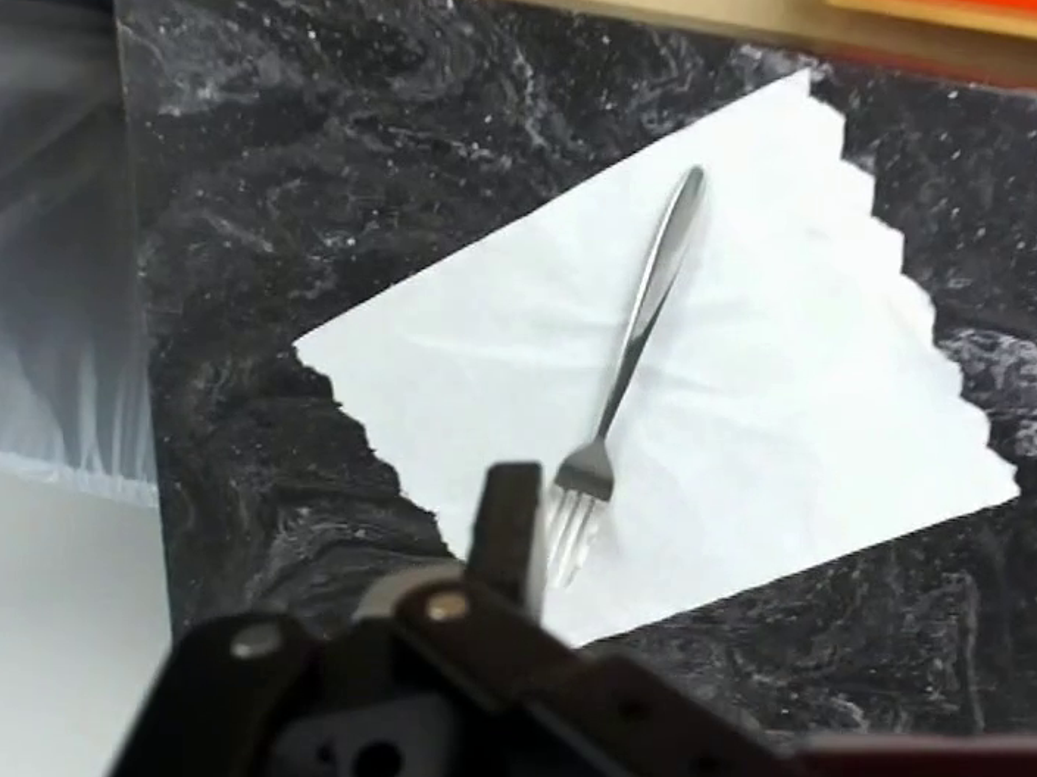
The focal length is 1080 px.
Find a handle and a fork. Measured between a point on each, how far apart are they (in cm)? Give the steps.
Handle: pixel (678, 218), depth ≈ 41.3 cm
Fork: pixel (587, 483), depth ≈ 46.4 cm
Difference in the image plane ≈ 11.2 cm
Depth difference = 46.4 − 41.3 = 5.1 cm
Straight-line distance = √(difference in the image plane² + depth difference²) = √(11.2² + 5.1²) = 12.3 cm
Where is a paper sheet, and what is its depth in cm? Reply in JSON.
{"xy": [796, 439], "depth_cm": 44.8}
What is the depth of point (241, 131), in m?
0.428
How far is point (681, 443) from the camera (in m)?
0.458
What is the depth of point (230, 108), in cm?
42.5
